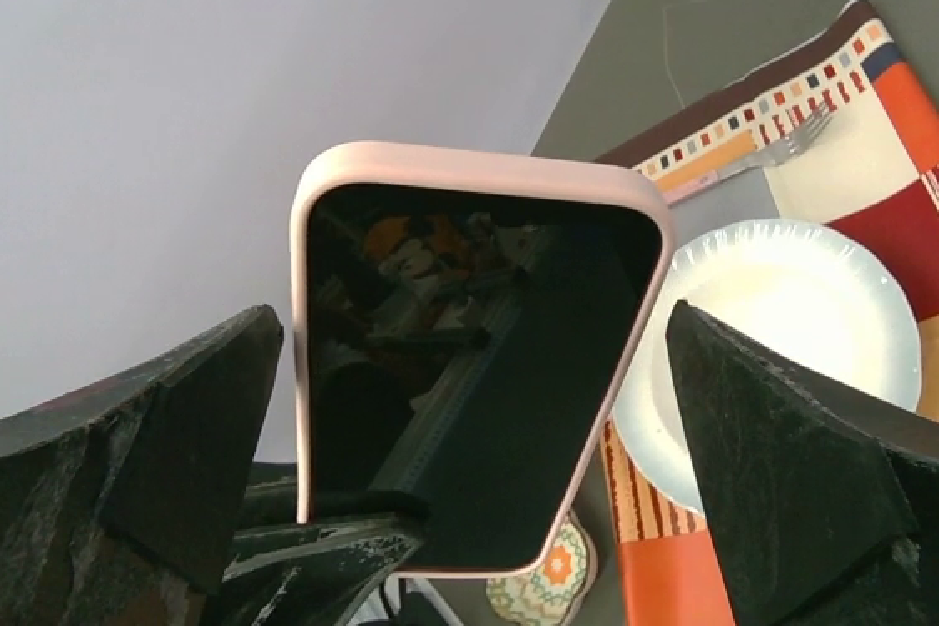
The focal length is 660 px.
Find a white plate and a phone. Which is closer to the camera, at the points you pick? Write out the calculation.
White plate: at (794, 284), depth ~ 45.1 cm
Phone: at (475, 291), depth ~ 13.3 cm
Compare the depths: 13.3 < 45.1
Closer: phone
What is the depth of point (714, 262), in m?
0.49
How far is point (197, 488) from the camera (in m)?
0.10
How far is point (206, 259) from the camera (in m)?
0.62
